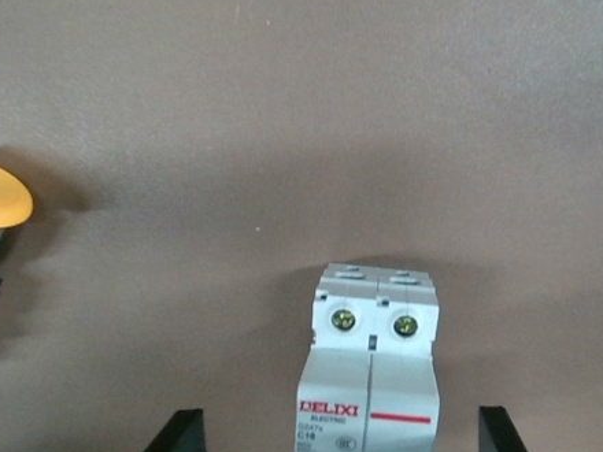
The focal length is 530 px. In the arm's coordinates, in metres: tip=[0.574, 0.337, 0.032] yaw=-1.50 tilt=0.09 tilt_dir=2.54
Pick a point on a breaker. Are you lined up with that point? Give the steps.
Breaker: at (369, 419)
Going straight down, the gripper lands at: (341, 422)
Offset right in the picture ≈ 0.010 m
Offset up in the picture ≈ 0.018 m
Picture right, in the arm's axes = (cos(yaw), sin(yaw)) = (cos(-1.50), sin(-1.50)) = (0.071, -0.997)
Picture up, in the arm's axes = (-sin(yaw), cos(yaw)) = (0.997, 0.071)
Move = offset right * picture right + offset up * picture up = 0.010 * (0.071, -0.997) + 0.018 * (0.997, 0.071) = (0.019, -0.009) m
Goal = tip + move = (0.574, 0.337) + (0.019, -0.009) = (0.593, 0.328) m
Distance to move = sqrt(0.019^2 + (-0.009)^2) = 0.021 m
Lined up (within 0.02 m)? 0.021 >= 0.02, so no
